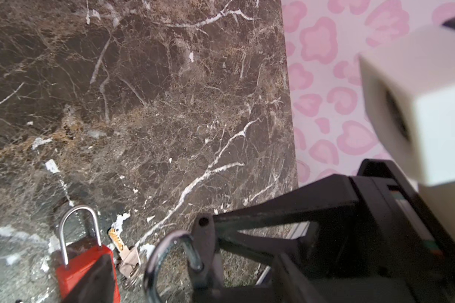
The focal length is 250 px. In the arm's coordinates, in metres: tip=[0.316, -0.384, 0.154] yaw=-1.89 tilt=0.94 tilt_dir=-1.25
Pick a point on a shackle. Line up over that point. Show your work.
Shackle: at (151, 277)
Going straight down, the gripper lands at: (46, 202)
Gap right in the image ≈ -0.011 m, after correcting for the viewing angle (in raw pixels, the point is right of the landing spot)
Gap up in the image ≈ -0.001 m
Image right, in the arm's axes = (cos(yaw), sin(yaw)) = (cos(-1.89), sin(-1.89)) = (-0.314, -0.949)
Image up, in the arm's axes = (-sin(yaw), cos(yaw)) = (0.949, -0.314)
Move = gap right · image right + gap up · image up = -0.011 · (-0.314, -0.949) + (-0.001) · (0.949, -0.314) = (0.003, 0.011) m
New position = tip + move = (0.316, -0.384) + (0.003, 0.011) = (0.319, -0.373) m
Distance to move = √(0.003² + 0.011²) = 0.011 m
Already lined up (within 0.02 m)? 0.011 < 0.02, so yes
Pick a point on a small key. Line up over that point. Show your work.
Small key: at (126, 256)
Going straight down, the gripper lands at: (46, 202)
Gap right in the image ≈ 0.069 m
Gap up in the image ≈ -0.059 m
Image right, in the arm's axes = (cos(yaw), sin(yaw)) = (cos(-1.89), sin(-1.89)) = (-0.314, -0.949)
Image up, in the arm's axes = (-sin(yaw), cos(yaw)) = (0.949, -0.314)
Move = gap right · image right + gap up · image up = 0.069 · (-0.314, -0.949) + (-0.059) · (0.949, -0.314) = (-0.078, -0.047) m
New position = tip + move = (0.316, -0.384) + (-0.078, -0.047) = (0.238, -0.431) m
Distance to move = √((-0.078)² + (-0.047)²) = 0.091 m
Already lined up (within 0.02 m)? 0.091 ≥ 0.02, so no
